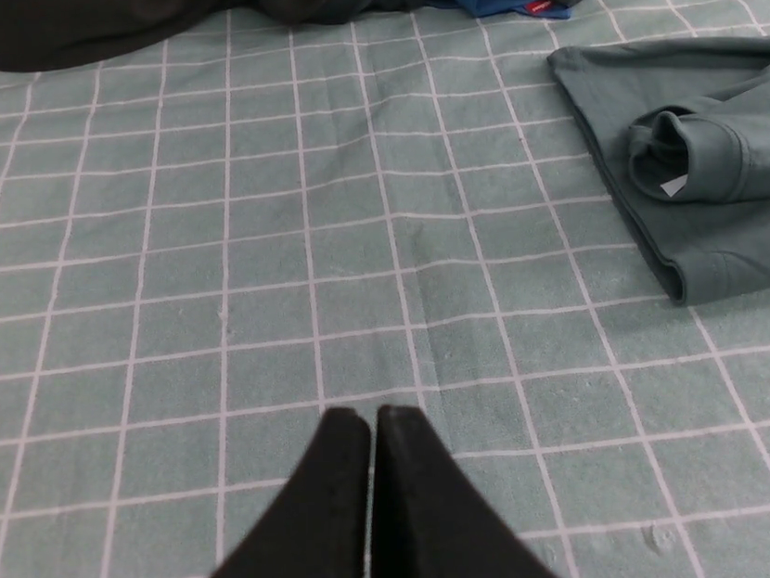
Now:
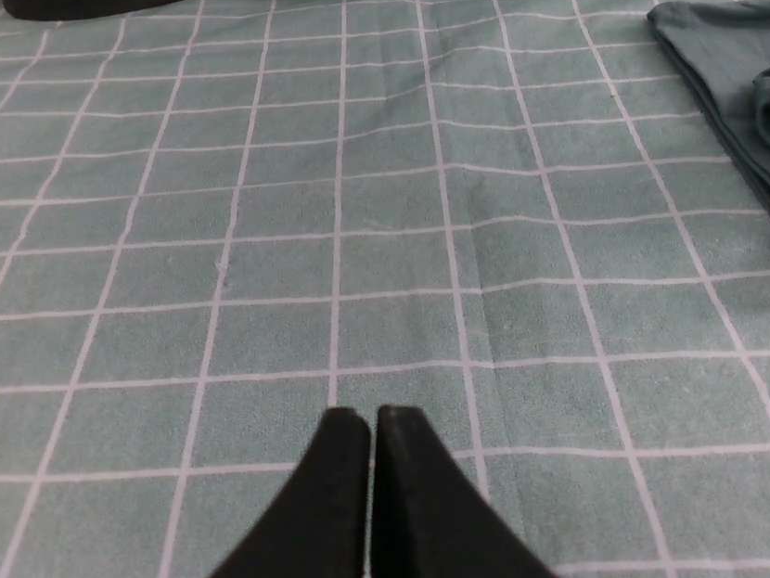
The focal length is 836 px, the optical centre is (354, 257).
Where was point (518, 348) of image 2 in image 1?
[456, 373]
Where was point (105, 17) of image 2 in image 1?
[79, 67]
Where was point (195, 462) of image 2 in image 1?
[228, 481]
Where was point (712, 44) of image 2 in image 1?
[599, 87]
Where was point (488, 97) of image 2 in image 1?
[421, 144]
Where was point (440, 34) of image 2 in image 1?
[376, 79]
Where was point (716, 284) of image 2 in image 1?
[598, 310]
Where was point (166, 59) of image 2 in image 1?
[143, 112]
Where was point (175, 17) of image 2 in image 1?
[144, 66]
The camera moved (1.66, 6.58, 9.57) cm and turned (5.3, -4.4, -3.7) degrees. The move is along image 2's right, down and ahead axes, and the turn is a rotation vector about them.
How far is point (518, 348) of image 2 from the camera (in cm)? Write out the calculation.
Same point in image 1: (456, 373)
Lens distortion: small
Without the rotation = (456, 373) rotated by (-5.3, 4.4, 3.7) degrees = (514, 464)
Disparity in y = 464 - 348 = 116 px
Pixels from centre = 464 - 257 = 207 px
Depth = (focal length * move down - pixels from centre * move ahead) / disparity = (836 * 6.58 - 207 * 9.57) / 116 = (5500.88 - 1980.99) / 116 = 3519.89 / 116 = 30.3 cm
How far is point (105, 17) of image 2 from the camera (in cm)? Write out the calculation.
Same point in image 1: (79, 67)
Lens distortion: small
Without the rotation = (79, 67) rotated by (-5.3, 4.4, 3.7) degrees = (162, 135)
Disparity in y = 135 - 17 = 118 px
Pixels from centre = 135 - 257 = -122 px
Depth = (focal length * move down - pixels from centre * move ahead) / disparity = (836 * 6.58 - (-122) * 9.57) / 118 = (5500.88 - (-1167.54)) / 118 = 6668.42 / 118 = 56.5 cm
